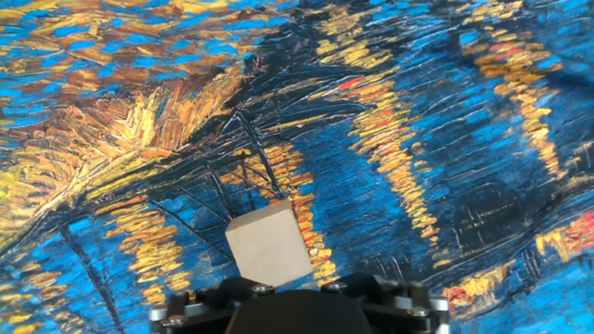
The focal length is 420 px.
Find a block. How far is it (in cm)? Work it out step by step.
Pixel: (269, 245)
Edges: (235, 259), (301, 235)
Apparent span = √((301 - 235)² + (259 - 235)²) = 70 px
Real span ≈ 6.0 cm
Distance from the camera = focal length × real span / apparent span = 420 × 6.0 / 70 = 36.0 cm
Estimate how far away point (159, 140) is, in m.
0.399
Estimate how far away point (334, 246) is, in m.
0.419
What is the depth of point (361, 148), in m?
0.411
